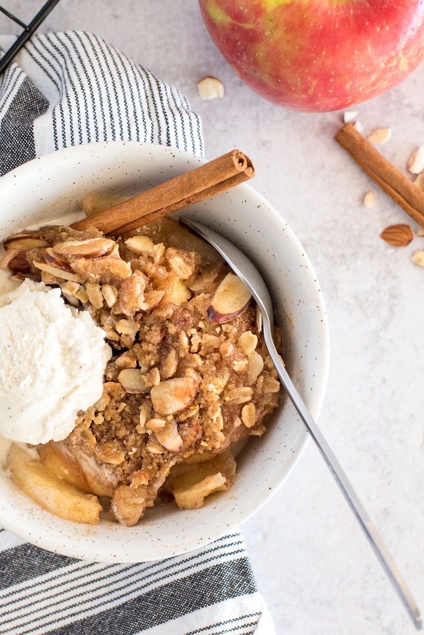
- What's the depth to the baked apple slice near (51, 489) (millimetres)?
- Maybe 320 mm.
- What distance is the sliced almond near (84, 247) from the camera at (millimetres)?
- Around 307 mm.
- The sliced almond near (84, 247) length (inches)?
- It's about 0.9 in long.
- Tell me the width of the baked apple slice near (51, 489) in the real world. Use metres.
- Best guess: 0.013 m.
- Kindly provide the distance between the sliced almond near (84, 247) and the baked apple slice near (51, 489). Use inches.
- ~3.6 in
